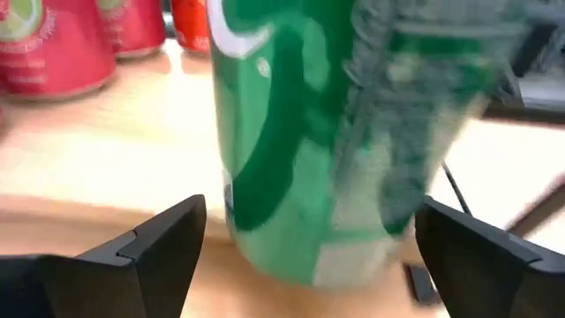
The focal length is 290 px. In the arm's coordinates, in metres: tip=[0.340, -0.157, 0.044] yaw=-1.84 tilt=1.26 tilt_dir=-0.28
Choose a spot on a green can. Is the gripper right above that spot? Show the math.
Green can: at (300, 132)
Spot straight below the gripper: (300, 282)
Gap right in the picture ≈ -0.009 m
Gap up in the picture ≈ -0.019 m (measured parallel to the ground, though from here the point appears above the landing spot)
Picture right, in the arm's axes = (cos(yaw), sin(yaw)) = (cos(-1.84), sin(-1.84)) = (-0.266, -0.964)
Picture up, in the arm's axes = (-sin(yaw), cos(yaw)) = (0.964, -0.266)
Move = gap right × picture right + gap up × picture up = -0.009 × (-0.266, -0.964) + (-0.019) × (0.964, -0.266) = (-0.016, 0.014) m
Goal = tip + move = (0.340, -0.157) + (-0.016, 0.014) = (0.324, -0.143) m
Length of the move = √((-0.016)² + 0.014²) = 0.021 m
Lined up (within 0.02 m)? 0.021 ≥ 0.02, so no
